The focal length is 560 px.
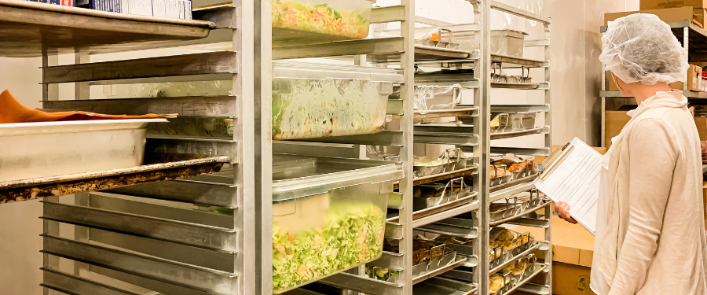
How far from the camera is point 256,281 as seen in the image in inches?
58.2

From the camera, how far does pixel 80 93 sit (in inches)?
72.0

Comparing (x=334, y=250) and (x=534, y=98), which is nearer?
(x=334, y=250)

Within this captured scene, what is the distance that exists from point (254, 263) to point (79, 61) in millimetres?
924

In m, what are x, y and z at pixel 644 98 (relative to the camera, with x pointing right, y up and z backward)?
(1.05, 0.18, -2.03)

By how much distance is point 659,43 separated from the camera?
6.40 ft

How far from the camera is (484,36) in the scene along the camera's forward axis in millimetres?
2531

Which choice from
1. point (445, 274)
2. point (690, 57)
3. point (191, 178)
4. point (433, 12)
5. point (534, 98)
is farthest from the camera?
point (690, 57)

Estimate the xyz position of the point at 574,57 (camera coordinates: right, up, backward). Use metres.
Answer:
(1.92, 0.78, -4.88)

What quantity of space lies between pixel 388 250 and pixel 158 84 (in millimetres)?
1120

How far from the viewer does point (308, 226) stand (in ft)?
5.37

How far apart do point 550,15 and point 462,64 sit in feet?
6.39

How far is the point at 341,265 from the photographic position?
177cm

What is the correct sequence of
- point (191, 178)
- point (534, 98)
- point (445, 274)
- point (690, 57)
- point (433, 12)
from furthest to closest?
point (690, 57), point (534, 98), point (433, 12), point (445, 274), point (191, 178)

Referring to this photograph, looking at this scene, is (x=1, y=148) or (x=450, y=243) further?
(x=450, y=243)

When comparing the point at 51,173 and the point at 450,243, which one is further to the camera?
the point at 450,243

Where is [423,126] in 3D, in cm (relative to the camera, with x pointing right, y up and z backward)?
(36, 11, -288)

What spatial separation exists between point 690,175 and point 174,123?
1617mm

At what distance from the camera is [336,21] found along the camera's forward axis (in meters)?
1.76

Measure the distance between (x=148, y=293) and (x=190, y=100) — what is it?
986 millimetres

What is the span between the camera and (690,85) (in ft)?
15.5

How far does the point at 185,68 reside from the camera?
4.58 ft

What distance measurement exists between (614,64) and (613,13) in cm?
324
